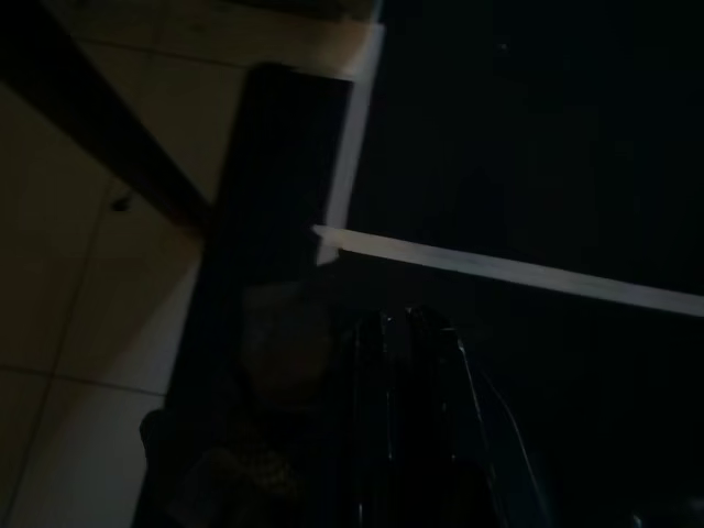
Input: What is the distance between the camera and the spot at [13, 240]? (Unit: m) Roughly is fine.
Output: Roughly 0.80 meters from the viewpoint.
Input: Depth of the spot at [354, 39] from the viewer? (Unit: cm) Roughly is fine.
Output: 84 centimeters or so.
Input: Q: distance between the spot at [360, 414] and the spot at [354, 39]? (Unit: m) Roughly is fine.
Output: About 0.88 meters, straight-line.
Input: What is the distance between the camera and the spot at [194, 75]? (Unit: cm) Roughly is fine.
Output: Its depth is about 83 centimeters.
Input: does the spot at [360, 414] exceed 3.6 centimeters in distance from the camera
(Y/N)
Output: Y.
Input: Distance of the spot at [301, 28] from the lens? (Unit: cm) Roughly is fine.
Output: 84 centimeters from the camera.
